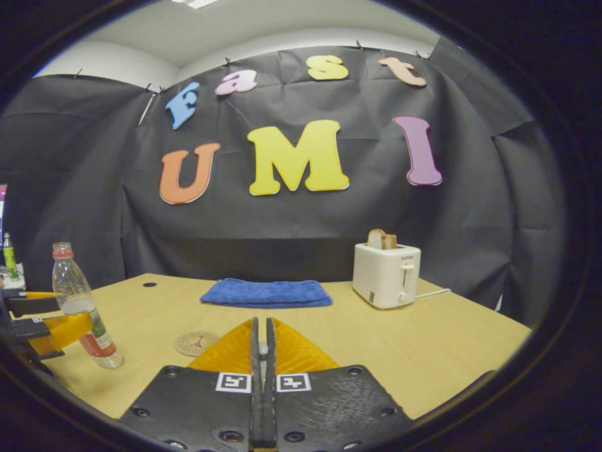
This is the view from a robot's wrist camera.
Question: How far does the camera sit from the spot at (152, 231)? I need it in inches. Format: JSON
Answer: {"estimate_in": 27.4}

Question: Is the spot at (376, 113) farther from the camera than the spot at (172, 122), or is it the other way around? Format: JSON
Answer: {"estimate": "spot at (172, 122)"}

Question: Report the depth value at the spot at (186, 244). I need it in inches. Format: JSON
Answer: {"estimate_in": 26.8}

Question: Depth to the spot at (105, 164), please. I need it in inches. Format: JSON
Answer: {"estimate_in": 23.3}

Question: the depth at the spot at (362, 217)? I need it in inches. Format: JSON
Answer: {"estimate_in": 24.3}

